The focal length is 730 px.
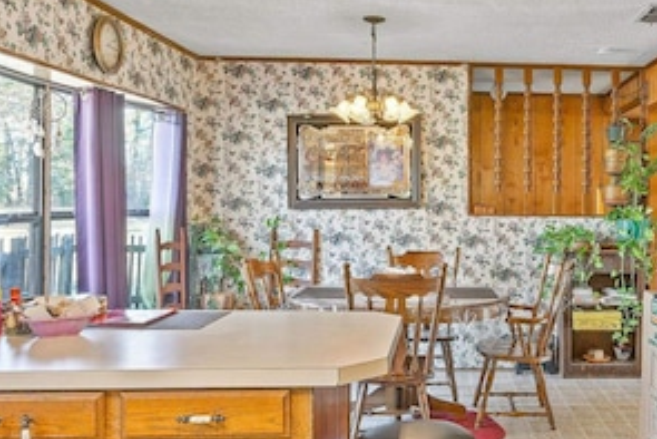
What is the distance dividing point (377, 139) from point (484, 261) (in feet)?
4.28

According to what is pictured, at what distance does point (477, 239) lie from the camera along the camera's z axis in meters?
5.76

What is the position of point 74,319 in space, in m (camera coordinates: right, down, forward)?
(-0.75, 0.31, 2.43)

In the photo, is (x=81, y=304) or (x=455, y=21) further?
(x=455, y=21)

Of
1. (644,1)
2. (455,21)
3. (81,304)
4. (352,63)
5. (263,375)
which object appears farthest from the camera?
(352,63)

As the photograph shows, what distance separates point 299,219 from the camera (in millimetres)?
5927

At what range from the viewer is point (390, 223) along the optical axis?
5832 millimetres

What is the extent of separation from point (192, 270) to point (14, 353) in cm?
357

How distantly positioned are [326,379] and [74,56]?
290 centimetres

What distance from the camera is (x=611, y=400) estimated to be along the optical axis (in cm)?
466

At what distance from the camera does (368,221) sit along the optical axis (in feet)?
19.2

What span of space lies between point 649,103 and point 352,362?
4.47 meters

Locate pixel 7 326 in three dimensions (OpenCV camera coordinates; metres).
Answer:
(-0.96, 0.33, 2.50)

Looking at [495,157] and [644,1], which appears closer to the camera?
[644,1]

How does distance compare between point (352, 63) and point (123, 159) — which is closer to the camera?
point (123, 159)

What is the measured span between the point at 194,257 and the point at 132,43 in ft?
5.52

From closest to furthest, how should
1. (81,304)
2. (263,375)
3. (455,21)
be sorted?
(263,375) < (81,304) < (455,21)

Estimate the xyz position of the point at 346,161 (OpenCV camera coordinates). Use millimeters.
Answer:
(168, -458, 5855)

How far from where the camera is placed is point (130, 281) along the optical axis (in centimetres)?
525

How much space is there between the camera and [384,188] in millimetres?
5805

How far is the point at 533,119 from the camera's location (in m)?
6.32

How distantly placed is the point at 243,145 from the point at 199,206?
0.58 m

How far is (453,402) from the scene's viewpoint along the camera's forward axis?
452 centimetres
